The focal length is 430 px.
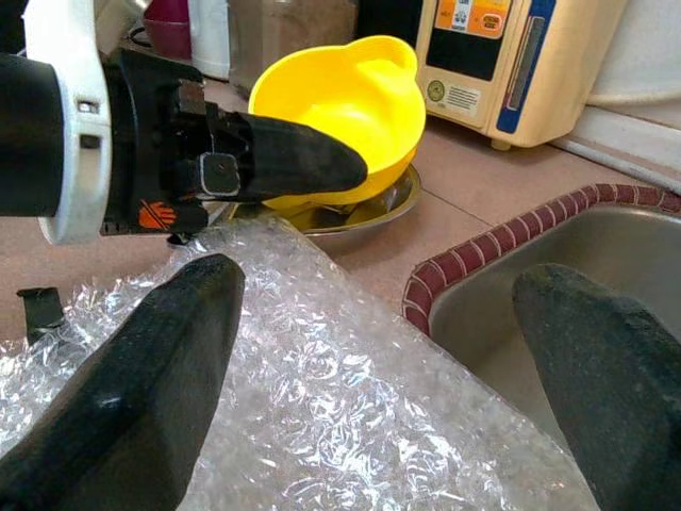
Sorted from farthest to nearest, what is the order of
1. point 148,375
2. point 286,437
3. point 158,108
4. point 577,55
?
point 577,55
point 158,108
point 286,437
point 148,375

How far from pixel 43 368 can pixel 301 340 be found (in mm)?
82

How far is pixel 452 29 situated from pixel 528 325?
337mm

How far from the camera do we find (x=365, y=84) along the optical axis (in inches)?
10.93

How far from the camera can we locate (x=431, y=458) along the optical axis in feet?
0.330

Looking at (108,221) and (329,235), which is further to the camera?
(329,235)

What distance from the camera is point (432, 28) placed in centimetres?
37.3

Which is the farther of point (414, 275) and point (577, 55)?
point (577, 55)

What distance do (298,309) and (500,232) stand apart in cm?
18.6

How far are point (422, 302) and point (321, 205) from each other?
7.8 centimetres

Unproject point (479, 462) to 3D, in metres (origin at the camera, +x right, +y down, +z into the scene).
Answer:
(0.033, 0.051, 0.100)

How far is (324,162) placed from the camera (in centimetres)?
18.4

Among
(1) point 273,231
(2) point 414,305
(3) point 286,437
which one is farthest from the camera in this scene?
(2) point 414,305

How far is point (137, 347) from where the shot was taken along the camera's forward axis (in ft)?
0.202

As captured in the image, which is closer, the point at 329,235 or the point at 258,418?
the point at 258,418

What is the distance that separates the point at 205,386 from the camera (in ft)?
0.244

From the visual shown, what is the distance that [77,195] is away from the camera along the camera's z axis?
11.6cm

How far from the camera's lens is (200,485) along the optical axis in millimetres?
102

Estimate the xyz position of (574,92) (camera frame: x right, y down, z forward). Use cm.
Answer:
(20.0, -13.6, 36.0)

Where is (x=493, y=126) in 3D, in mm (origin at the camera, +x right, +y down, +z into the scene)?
(131, -106, 363)

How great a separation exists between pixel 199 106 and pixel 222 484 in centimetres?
11.2

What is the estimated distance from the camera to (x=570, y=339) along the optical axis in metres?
0.081

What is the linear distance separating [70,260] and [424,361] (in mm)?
188
